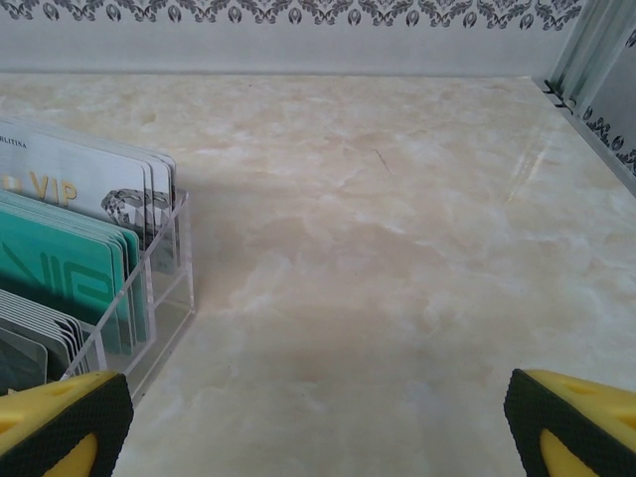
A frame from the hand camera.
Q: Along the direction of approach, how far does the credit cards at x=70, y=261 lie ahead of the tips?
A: About 6.6 cm
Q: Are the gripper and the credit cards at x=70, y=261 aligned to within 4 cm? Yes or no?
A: No
